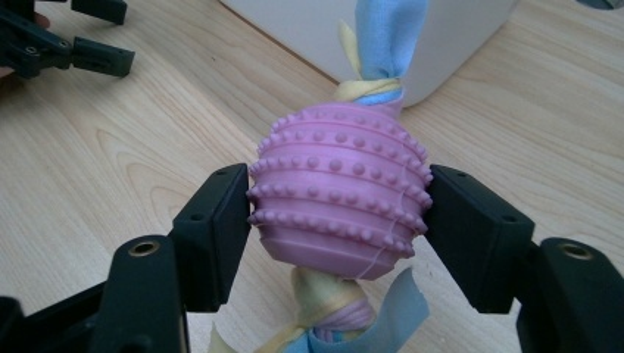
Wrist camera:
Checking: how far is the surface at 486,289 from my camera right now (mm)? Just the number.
74
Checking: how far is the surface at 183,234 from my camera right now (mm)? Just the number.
70
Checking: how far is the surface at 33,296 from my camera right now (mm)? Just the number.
195
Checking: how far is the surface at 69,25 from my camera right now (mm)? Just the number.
305
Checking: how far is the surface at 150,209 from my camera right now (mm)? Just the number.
214
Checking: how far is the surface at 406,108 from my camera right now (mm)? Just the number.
236
